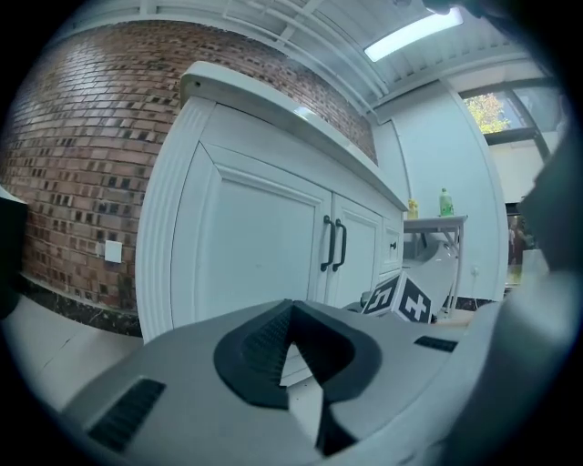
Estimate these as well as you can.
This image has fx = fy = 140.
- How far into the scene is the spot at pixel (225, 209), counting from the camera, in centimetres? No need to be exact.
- 20 cm
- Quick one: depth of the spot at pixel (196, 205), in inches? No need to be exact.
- 7 in
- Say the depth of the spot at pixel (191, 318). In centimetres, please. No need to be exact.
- 16 cm
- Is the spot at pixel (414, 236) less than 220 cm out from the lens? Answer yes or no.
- yes
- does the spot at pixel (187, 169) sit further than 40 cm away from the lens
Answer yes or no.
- no
